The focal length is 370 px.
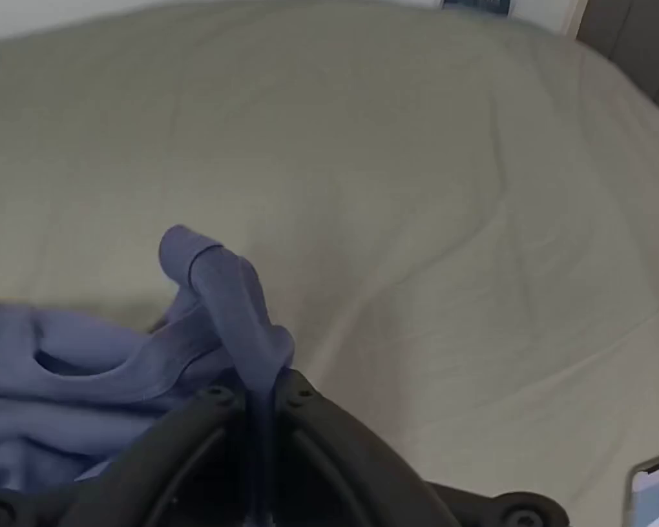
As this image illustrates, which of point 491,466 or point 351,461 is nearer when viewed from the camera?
point 351,461

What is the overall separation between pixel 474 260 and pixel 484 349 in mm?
75

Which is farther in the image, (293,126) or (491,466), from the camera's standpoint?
(293,126)

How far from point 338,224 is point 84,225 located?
224 millimetres

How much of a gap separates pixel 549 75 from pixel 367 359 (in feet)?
1.80

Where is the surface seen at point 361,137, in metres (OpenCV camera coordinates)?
(0.035, -0.126, 0.358)

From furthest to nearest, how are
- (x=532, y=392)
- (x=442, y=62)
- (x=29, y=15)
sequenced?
(x=29, y=15), (x=442, y=62), (x=532, y=392)

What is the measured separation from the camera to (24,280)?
0.782 ft

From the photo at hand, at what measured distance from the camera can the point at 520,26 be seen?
2.100 feet

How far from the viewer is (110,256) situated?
0.861 feet

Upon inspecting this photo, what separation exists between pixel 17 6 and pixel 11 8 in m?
0.02

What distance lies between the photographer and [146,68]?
414mm

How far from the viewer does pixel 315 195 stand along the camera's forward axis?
12.38 inches

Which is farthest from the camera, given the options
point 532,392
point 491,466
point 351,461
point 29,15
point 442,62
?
point 29,15

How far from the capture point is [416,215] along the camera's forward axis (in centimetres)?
31.3

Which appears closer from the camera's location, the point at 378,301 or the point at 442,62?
the point at 378,301

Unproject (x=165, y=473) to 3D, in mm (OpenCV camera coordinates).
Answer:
(-30, 43, 61)

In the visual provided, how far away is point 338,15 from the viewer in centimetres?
54.8

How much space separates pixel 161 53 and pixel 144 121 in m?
0.18

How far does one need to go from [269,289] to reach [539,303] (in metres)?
0.22

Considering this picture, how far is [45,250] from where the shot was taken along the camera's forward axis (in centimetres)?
25.6

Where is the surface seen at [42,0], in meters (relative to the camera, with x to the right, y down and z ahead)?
(-0.668, -0.620, 0.528)

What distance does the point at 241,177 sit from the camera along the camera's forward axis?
317 millimetres
